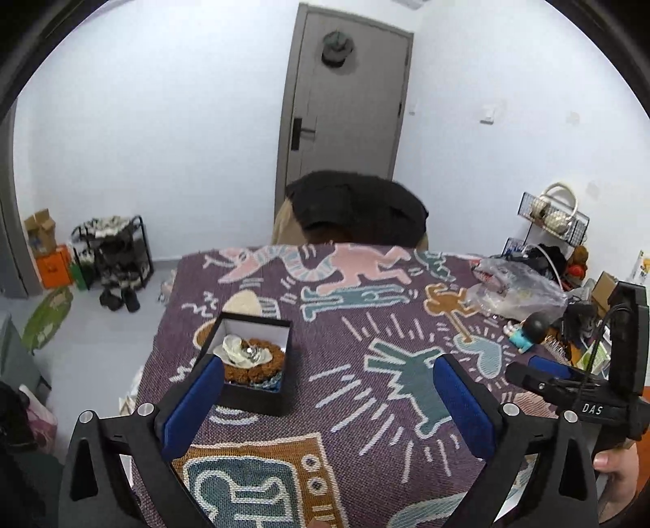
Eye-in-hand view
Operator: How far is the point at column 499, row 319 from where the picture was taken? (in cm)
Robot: 48.1 cm
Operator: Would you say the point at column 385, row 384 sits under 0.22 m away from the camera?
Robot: no
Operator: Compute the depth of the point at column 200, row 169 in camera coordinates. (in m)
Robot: 1.412 m
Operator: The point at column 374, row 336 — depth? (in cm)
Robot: 40.6 cm
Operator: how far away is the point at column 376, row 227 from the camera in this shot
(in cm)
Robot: 77.7 cm
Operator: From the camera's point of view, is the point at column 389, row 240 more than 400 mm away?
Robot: yes
